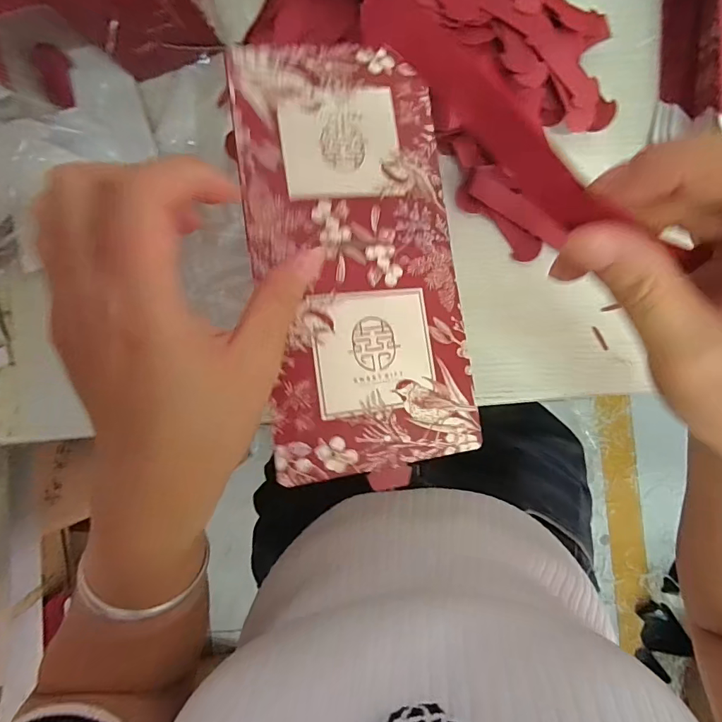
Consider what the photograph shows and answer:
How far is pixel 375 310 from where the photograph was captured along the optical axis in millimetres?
213

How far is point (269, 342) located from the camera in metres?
0.173

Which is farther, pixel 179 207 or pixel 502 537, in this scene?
pixel 502 537

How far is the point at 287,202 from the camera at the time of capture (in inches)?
8.23

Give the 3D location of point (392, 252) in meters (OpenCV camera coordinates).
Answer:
(0.016, -0.053, 0.218)

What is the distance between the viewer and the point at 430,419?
8.49 inches

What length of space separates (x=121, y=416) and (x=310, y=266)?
86 millimetres

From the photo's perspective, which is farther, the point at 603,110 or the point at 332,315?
the point at 603,110

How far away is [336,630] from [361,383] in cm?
13.4

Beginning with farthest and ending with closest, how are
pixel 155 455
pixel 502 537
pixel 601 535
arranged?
pixel 601 535 > pixel 502 537 > pixel 155 455

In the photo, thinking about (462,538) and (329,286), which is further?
(462,538)

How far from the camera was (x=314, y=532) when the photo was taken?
13.62 inches

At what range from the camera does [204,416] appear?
165 mm

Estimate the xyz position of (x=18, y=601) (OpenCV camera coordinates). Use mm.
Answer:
(-252, 178, 351)

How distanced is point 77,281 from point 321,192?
0.113 metres

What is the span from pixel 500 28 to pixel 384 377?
0.215 meters

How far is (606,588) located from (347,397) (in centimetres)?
57.7

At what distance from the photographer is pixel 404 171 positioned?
223 mm

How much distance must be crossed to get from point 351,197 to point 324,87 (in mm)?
58

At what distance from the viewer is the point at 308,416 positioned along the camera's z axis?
20.2cm

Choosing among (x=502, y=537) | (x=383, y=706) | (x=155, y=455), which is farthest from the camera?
(x=502, y=537)

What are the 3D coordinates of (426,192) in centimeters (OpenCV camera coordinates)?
(3.4, -8.6, 22.6)

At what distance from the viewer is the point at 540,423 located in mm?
482
